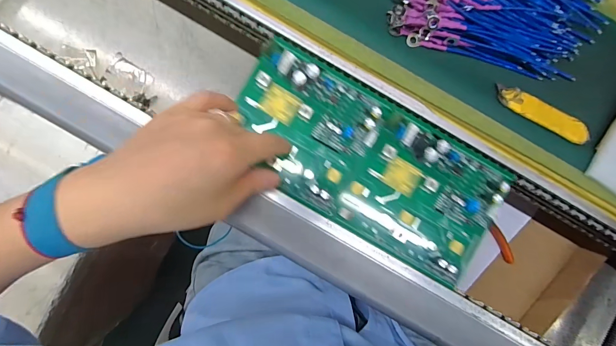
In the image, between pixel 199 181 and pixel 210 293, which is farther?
pixel 210 293

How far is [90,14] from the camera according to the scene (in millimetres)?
427

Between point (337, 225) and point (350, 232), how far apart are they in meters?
0.014

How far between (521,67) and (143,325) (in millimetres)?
1104

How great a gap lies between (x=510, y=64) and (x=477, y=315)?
231 mm

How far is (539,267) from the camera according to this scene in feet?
1.386

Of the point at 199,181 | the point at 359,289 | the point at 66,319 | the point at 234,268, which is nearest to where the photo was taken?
the point at 199,181

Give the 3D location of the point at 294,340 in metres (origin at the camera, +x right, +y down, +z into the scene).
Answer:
(-0.012, 0.143, 0.294)

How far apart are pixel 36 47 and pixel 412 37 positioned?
345 mm

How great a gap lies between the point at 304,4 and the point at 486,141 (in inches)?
8.30

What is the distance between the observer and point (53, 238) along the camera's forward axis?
192mm

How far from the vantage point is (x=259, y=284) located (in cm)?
44.4

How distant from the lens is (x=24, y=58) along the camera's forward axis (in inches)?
11.98

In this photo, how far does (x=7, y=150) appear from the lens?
21.31 inches

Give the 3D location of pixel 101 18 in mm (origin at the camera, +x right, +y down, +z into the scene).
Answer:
(-256, -192, 426)

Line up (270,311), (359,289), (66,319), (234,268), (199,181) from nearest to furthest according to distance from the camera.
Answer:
(199,181)
(359,289)
(270,311)
(234,268)
(66,319)

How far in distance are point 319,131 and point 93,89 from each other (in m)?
0.207

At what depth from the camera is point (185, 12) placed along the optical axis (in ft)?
1.383

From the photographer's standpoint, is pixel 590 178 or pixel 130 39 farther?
pixel 130 39

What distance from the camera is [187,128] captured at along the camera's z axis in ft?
0.696

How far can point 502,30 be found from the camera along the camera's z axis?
0.305m

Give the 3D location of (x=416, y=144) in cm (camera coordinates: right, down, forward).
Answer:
(10.1, -2.7, 32.0)

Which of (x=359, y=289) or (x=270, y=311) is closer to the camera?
(x=359, y=289)
